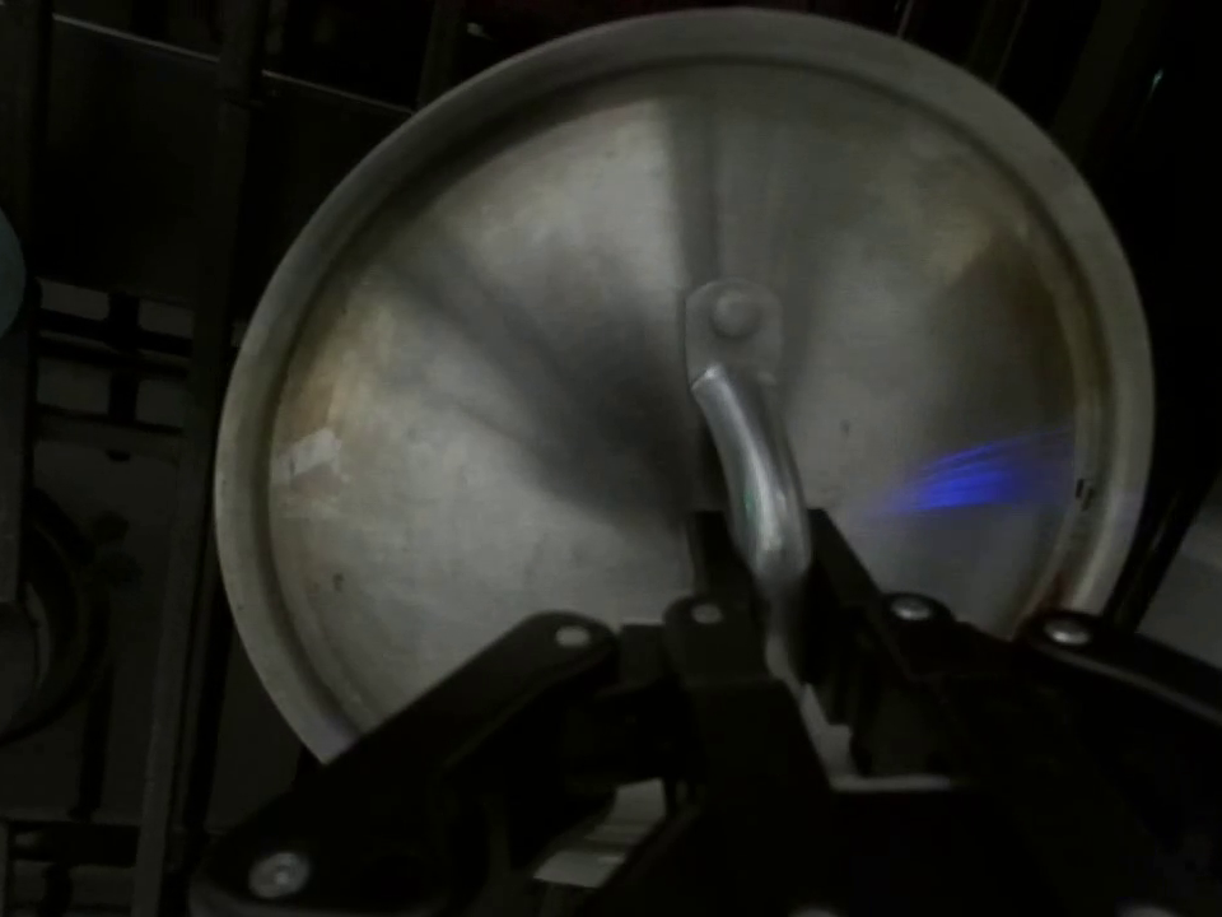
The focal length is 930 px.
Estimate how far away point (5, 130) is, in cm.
24.5
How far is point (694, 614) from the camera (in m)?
0.128
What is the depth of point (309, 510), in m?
0.188
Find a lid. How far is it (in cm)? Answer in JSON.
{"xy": [462, 479], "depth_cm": 18.8}
